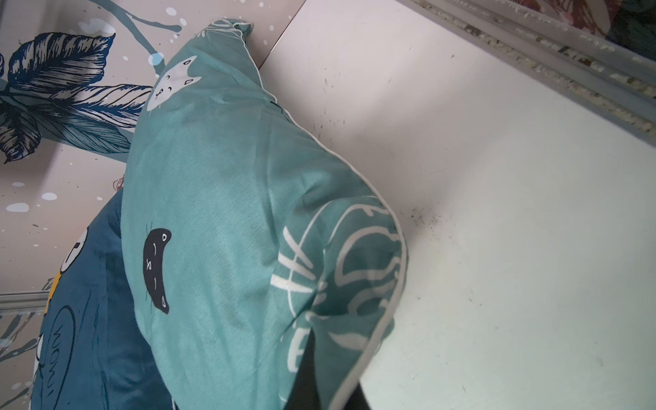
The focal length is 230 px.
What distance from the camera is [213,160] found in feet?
0.58

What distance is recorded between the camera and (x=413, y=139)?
0.27 metres

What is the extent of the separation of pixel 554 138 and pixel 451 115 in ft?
0.29

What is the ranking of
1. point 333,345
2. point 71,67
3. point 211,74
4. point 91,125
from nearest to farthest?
1. point 333,345
2. point 211,74
3. point 71,67
4. point 91,125

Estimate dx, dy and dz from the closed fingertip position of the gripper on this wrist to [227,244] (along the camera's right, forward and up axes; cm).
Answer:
(-6.4, 5.4, 2.6)

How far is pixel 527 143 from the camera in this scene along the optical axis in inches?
8.16

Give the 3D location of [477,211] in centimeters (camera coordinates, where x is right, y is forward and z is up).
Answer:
(14.4, 21.8, -0.7)

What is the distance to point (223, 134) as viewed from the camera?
0.618ft

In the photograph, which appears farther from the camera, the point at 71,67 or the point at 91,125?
the point at 91,125

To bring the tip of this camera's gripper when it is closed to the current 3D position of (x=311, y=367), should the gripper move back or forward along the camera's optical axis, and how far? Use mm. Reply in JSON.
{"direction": "back", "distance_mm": 26}

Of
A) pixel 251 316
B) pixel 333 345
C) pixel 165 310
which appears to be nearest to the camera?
pixel 333 345

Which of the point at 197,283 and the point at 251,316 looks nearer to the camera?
the point at 251,316

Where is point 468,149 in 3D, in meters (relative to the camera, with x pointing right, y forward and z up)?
(0.146, 0.234, 0.051)

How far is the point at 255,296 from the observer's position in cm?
13.5

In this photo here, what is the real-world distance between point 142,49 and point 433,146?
53.8cm

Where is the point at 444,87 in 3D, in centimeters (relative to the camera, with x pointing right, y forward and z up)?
(13.5, 26.1, 12.2)

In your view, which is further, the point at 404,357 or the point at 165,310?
the point at 404,357

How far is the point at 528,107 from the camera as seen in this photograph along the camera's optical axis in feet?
0.70

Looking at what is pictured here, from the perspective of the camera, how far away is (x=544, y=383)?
6.75 inches

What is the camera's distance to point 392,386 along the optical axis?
0.750 ft

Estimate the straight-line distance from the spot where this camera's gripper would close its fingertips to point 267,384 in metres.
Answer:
0.06

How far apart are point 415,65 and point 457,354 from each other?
297 mm

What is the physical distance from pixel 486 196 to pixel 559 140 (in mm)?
69

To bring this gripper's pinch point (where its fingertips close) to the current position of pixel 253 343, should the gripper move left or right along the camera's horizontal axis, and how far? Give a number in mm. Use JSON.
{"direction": "left", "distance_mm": 42}

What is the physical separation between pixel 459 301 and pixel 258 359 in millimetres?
182

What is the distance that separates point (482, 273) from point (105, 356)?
0.53 metres

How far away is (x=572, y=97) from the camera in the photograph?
7.81 inches
